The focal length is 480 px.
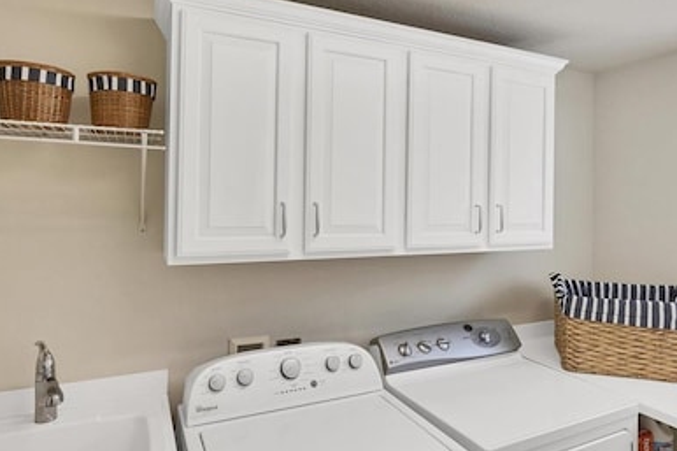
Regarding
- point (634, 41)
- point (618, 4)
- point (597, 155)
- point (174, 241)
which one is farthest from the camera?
point (597, 155)

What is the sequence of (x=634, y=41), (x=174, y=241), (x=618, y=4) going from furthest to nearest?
(x=634, y=41)
(x=618, y=4)
(x=174, y=241)

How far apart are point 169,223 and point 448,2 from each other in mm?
1306

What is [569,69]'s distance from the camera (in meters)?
2.59

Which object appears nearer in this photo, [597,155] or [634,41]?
[634,41]

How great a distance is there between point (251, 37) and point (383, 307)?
127 cm

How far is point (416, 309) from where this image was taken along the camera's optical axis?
7.37 ft

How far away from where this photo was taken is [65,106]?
1421 mm

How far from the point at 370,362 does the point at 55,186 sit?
50.4 inches

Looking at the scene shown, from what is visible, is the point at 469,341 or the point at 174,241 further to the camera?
the point at 469,341

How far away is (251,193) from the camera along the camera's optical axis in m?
1.56

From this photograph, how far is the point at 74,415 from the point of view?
5.28ft

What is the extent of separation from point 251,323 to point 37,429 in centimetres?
73

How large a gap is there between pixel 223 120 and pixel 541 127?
1.40 m

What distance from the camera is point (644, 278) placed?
246 cm

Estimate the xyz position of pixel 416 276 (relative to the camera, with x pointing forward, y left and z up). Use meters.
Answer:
(2.24, -0.37, -0.23)

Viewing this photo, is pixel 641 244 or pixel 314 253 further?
pixel 641 244

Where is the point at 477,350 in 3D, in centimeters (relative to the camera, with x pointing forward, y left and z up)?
(217, -64, -56)

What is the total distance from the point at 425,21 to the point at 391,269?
43.2 inches

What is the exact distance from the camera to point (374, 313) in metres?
2.15

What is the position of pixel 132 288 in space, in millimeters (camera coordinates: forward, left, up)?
(1744, 730, -219)

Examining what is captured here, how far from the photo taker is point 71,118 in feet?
5.37

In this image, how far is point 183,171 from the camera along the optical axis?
145cm
